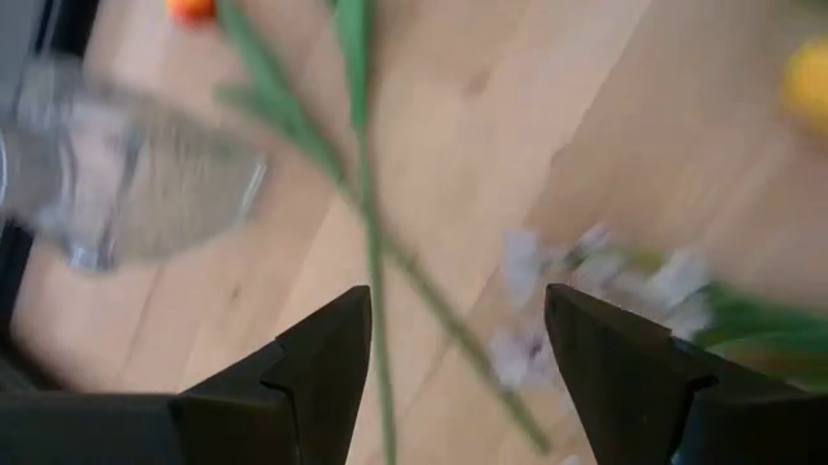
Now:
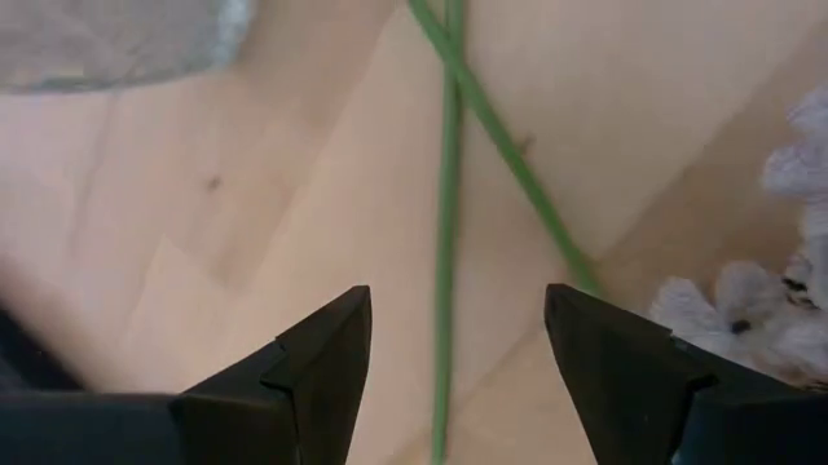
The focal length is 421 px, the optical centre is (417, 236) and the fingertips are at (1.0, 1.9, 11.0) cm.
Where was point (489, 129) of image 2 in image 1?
[394, 254]
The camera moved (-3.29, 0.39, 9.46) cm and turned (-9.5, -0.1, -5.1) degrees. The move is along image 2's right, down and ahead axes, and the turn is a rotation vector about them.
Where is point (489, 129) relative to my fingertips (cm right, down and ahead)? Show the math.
In image 1: (394, 254)
Lens distortion: small
With the camera's turn undone = (394, 254) rotated by (9.5, 0.1, 5.1) degrees = (396, 182)
Disparity in x = 396 − 489 = -93 px
Pixels from centre = 396 − 417 = -21 px
Depth = (focal length × move right − pixels from centre × move ahead) / disparity = (421 × (-3.29) − (-21) × 9.46) / (-93) = (-1385.09 − (-198.66)) / (-93) = -1186.43 / (-93) = 12.8 cm
Right of the camera = (x − centre x) × depth / focal length = (489 − 417) × 12.8 / 421 = 2.2 cm
Down from the camera = (y − centre y) × depth / focal length = (129 − 236) × 12.8 / 421 = -3.3 cm
From the fingertips = (right, down, depth) − fingertips = (2.2, -3.3, 12.8) − (1.0, 1.9, 11.0) = (1.2, -5.2, 1.8) cm
Would closing now pinch that exact spot? no
